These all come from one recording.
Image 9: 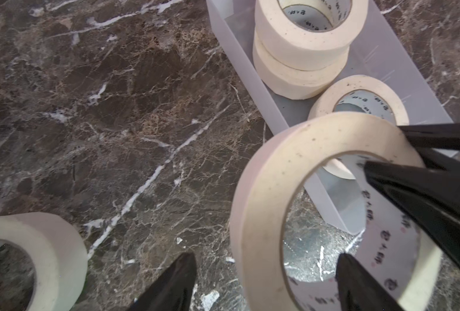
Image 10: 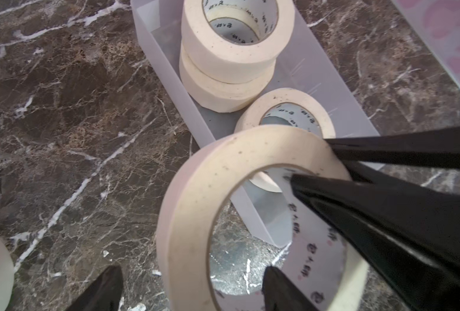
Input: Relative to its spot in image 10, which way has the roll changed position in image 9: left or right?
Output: right
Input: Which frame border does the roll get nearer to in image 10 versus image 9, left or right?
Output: left
